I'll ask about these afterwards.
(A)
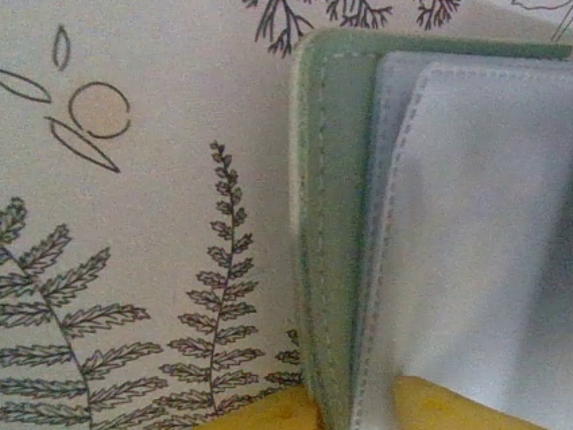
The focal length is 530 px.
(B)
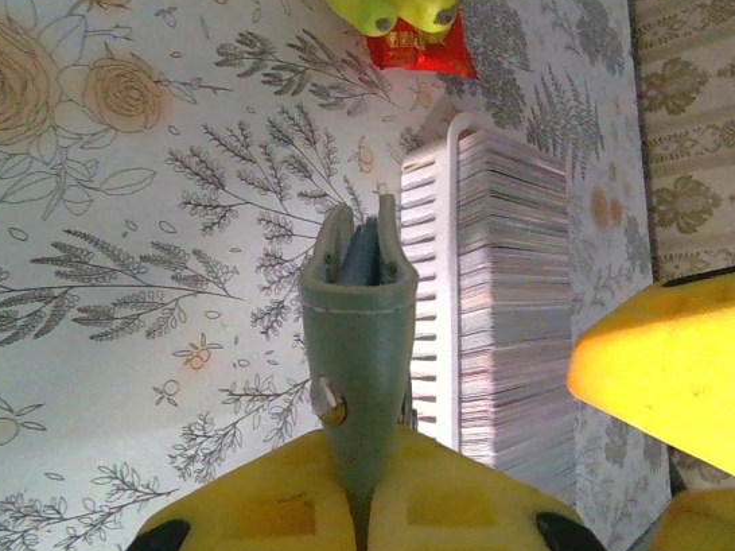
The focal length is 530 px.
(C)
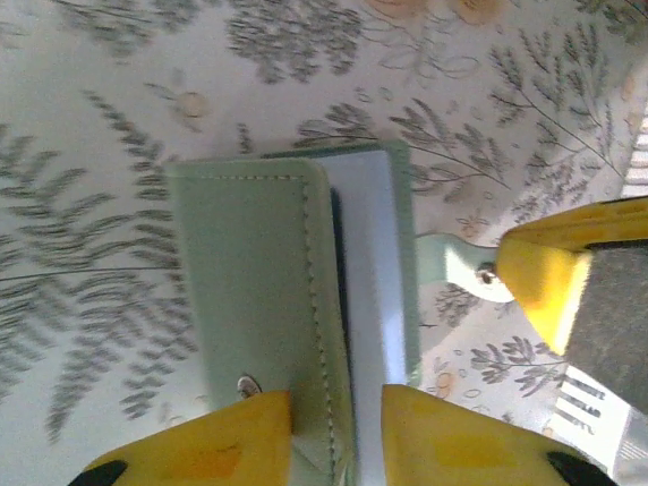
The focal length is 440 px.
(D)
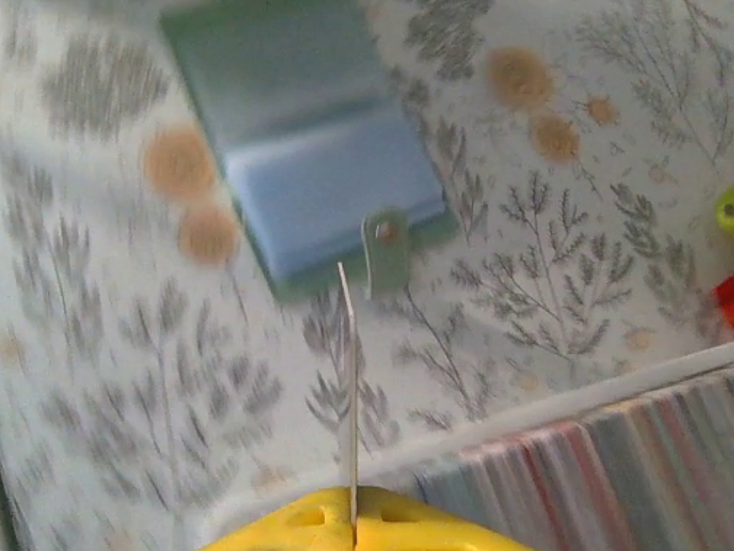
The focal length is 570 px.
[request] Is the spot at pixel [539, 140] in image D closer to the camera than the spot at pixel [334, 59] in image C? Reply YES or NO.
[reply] NO
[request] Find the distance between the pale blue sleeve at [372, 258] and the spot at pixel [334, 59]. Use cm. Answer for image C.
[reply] 7.1
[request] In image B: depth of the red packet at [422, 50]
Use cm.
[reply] 28.0
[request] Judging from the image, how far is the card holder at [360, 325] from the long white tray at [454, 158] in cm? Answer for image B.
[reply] 20.2
